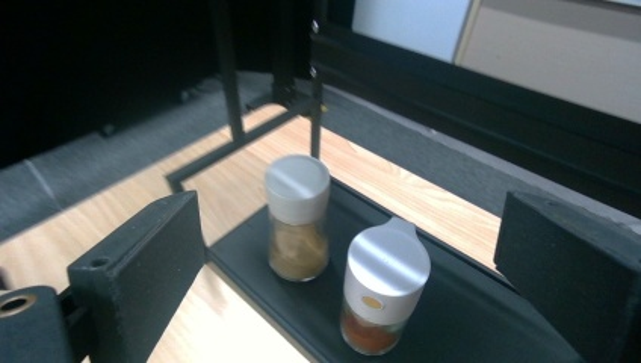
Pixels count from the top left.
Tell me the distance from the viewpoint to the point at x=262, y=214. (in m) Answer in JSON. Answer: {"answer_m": 0.449}
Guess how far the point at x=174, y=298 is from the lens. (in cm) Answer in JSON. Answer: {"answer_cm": 7.8}
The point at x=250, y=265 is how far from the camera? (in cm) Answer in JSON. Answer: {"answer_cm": 38.7}
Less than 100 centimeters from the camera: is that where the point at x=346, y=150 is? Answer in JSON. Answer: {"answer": true}
